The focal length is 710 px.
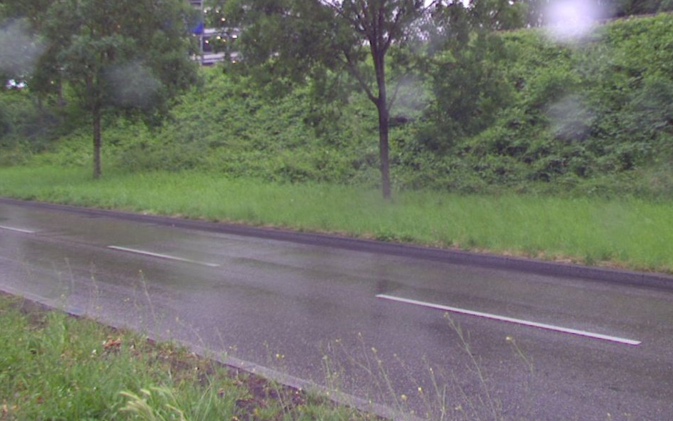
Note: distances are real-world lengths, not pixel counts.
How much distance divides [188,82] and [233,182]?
16.3 ft

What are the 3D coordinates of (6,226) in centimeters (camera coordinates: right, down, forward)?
(-706, 29, 1595)

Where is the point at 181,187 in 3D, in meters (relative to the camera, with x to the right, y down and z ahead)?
(-4.90, -0.74, 23.12)

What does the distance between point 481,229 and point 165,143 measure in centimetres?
2527

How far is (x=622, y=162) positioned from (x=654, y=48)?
7.19 meters

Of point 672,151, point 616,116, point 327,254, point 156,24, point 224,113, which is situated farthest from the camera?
point 224,113

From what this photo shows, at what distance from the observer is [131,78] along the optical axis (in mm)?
24521

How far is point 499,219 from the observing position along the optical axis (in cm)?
1308

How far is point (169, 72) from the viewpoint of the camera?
25481 mm

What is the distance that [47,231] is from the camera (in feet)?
49.3

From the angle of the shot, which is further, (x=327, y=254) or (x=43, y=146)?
(x=43, y=146)

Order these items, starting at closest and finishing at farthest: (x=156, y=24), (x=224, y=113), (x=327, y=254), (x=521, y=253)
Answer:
1. (x=521, y=253)
2. (x=327, y=254)
3. (x=156, y=24)
4. (x=224, y=113)

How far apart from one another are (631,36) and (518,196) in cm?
1048

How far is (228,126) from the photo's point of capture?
107 feet

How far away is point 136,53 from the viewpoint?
25580 mm

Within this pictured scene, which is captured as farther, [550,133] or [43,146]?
[43,146]

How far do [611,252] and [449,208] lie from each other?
268 inches

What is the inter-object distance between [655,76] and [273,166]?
12669 millimetres

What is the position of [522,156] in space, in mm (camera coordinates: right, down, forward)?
(5389, -1514, 20231)

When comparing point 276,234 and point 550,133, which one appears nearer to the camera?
point 276,234

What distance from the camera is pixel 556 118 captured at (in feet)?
70.0

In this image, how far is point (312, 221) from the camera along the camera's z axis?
571 inches

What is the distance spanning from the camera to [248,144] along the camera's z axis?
96.5 feet
